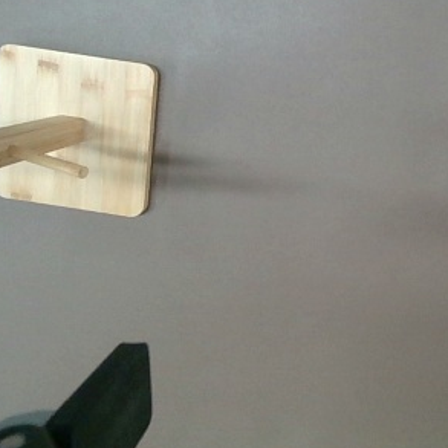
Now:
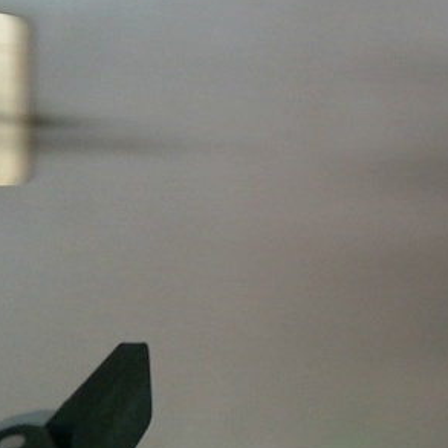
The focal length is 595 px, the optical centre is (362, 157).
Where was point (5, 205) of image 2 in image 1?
[127, 234]
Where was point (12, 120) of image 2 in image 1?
[141, 157]
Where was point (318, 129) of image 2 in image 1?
[413, 176]
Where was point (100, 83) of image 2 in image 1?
[218, 127]
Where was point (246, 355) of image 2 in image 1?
[334, 393]
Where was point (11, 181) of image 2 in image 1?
[134, 212]
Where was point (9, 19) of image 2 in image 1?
[146, 68]
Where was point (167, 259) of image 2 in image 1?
[266, 293]
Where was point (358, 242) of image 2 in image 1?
[447, 287]
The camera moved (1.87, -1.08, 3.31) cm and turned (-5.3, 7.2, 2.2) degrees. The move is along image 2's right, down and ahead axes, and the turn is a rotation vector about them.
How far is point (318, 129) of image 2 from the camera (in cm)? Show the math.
Match in image 1: (413, 176)
Lens distortion: small
With the camera's turn undone = (413, 176) rotated by (5.3, -7.2, -2.2) degrees = (338, 120)
Disparity in x = 338 - 318 = 20 px
Pixels from centre = 338 - 362 = -24 px
Depth = (focal length * move right - pixels from centre * move ahead) / disparity = (595 * 1.87 - (-24) * 3.31) / 20 = (1112.65 - (-79.44)) / 20 = 1192.09 / 20 = 59.6 cm
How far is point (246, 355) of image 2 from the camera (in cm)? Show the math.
Match in image 1: (334, 393)
Lens distortion: small
With the camera's turn undone = (334, 393) rotated by (5.3, -7.2, -2.2) degrees = (268, 336)
Disparity in x = 268 - 246 = 22 px
Pixels from centre = 268 - 362 = -94 px
Depth = (focal length * move right - pixels from centre * move ahead) / disparity = (595 * 1.87 - (-94) * 3.31) / 22 = (1112.65 - (-311.14)) / 22 = 1423.79 / 22 = 64.7 cm
